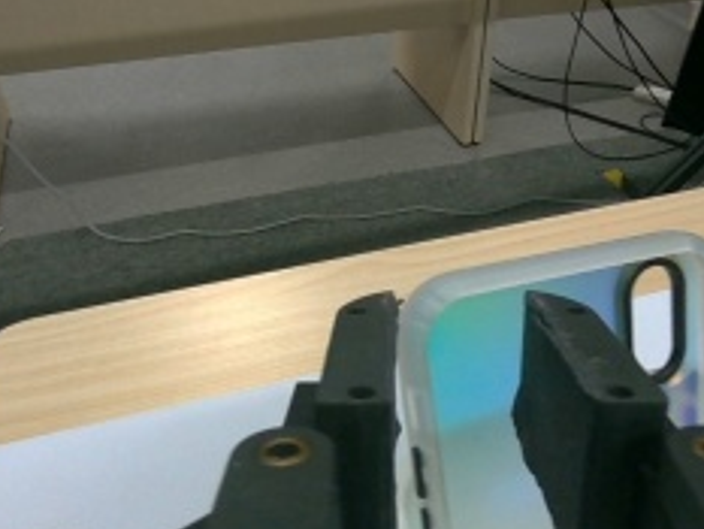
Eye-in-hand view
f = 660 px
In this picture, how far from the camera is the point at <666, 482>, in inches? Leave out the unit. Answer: 2.6
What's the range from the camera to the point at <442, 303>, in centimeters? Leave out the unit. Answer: 10.2
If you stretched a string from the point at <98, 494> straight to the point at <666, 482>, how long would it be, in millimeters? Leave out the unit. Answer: 221
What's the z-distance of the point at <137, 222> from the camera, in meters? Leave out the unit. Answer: 1.537
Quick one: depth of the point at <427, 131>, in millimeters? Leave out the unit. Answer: 1823
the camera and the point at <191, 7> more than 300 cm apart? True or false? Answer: false
